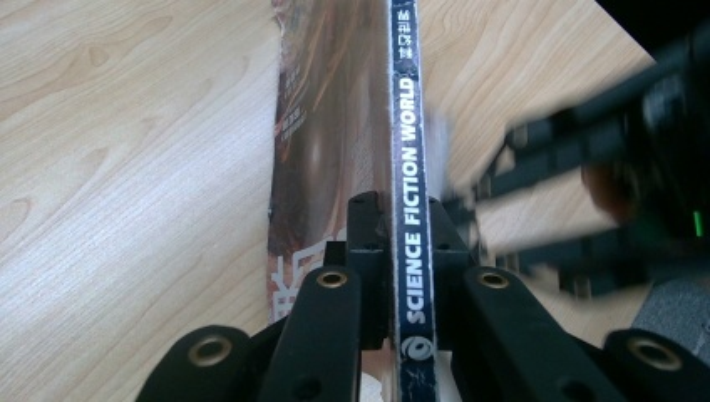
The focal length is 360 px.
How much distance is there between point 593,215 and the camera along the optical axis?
0.313 metres

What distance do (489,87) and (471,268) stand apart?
0.289 metres

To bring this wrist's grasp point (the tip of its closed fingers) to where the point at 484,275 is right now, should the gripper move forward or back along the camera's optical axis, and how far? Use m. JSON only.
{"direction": "back", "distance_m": 0.039}

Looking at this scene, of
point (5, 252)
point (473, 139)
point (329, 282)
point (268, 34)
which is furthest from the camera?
point (473, 139)

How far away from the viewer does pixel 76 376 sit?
0.655ft

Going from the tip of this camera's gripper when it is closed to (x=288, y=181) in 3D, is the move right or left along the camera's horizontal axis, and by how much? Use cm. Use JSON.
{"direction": "left", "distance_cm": 5.4}

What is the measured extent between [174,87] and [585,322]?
35.6 cm

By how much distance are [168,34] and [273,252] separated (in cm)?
17.9

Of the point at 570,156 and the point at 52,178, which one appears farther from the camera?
the point at 52,178

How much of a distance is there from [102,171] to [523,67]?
35.3cm

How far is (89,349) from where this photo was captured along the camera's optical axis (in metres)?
0.204

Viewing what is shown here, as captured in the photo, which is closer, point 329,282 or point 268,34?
point 329,282

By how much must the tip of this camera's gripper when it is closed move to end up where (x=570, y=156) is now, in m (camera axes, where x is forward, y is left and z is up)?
(0.008, -0.063, 0.023)

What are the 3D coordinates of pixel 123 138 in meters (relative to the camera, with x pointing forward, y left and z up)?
(0.238, 0.153, 0.042)

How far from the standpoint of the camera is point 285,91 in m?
0.268

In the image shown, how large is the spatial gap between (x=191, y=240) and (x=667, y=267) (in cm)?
23.4

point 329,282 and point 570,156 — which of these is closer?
point 329,282

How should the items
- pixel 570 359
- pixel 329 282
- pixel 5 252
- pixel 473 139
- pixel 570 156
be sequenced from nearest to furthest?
pixel 570 359, pixel 329 282, pixel 570 156, pixel 5 252, pixel 473 139

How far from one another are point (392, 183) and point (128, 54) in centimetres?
26.4

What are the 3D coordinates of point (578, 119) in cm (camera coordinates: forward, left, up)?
(12.2, -7.5, 2.8)

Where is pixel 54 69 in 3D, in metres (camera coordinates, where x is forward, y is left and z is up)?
(0.239, 0.199, 0.087)

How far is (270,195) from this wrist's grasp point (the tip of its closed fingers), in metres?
0.154

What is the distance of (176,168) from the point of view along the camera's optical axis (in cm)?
24.1

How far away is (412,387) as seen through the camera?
6.6cm

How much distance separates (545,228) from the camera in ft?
0.978

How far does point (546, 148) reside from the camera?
0.126 meters

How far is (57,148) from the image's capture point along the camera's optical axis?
227 mm
